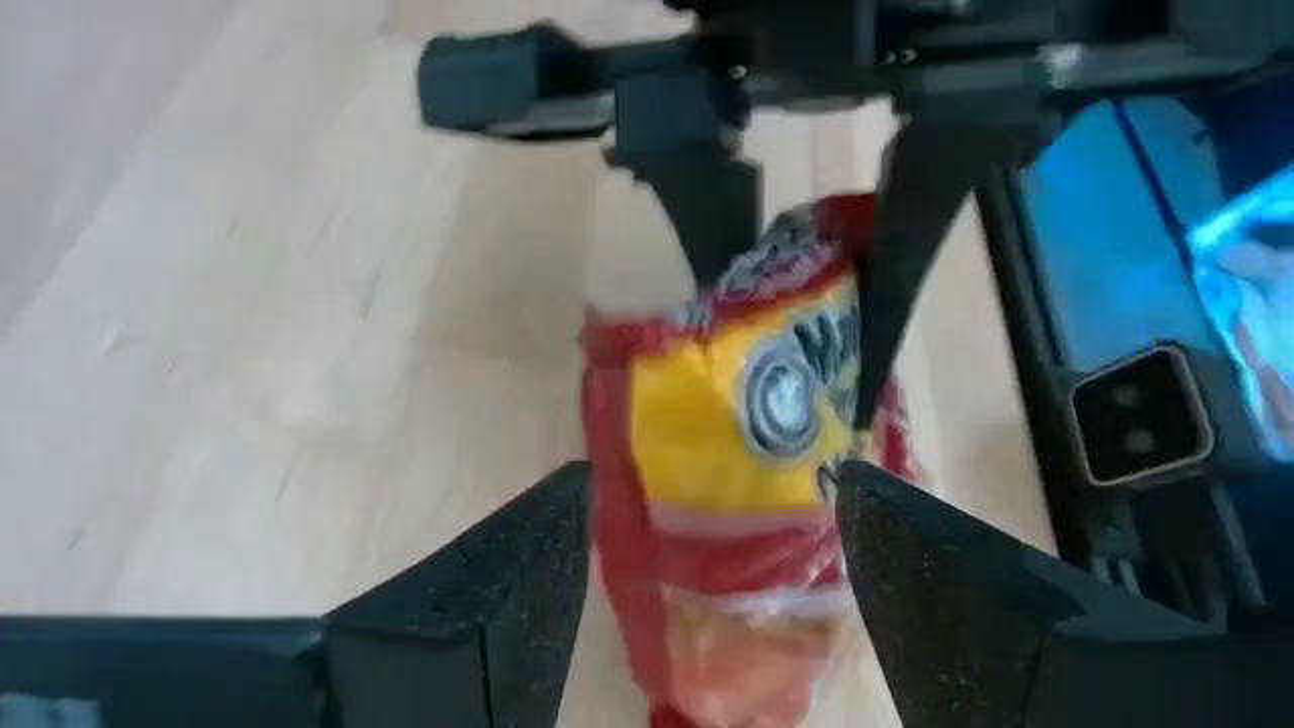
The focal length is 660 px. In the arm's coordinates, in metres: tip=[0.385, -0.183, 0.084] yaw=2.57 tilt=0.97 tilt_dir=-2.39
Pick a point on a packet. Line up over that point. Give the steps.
Packet: at (749, 427)
Where the gripper would land: (682, 514)
Gap right in the picture ~ 0.007 m
Gap up in the picture ~ 0.011 m
Picture right, in the arm's axes = (cos(yaw), sin(yaw)) = (cos(2.57), sin(2.57)) = (-0.841, 0.541)
Picture up, in the arm's axes = (-sin(yaw), cos(yaw)) = (-0.541, -0.841)
Move = gap right * picture right + gap up * picture up = 0.007 * (-0.841, 0.541) + 0.011 * (-0.541, -0.841) = (-0.012, -0.005) m
Target = tip + move = (0.385, -0.183) + (-0.012, -0.005) = (0.373, -0.188) m
Distance to move = sqrt((-0.012)**2 + (-0.005)**2) = 0.013 m
Lined up already (within 0.02 m)? 0.013 < 0.02, so yes
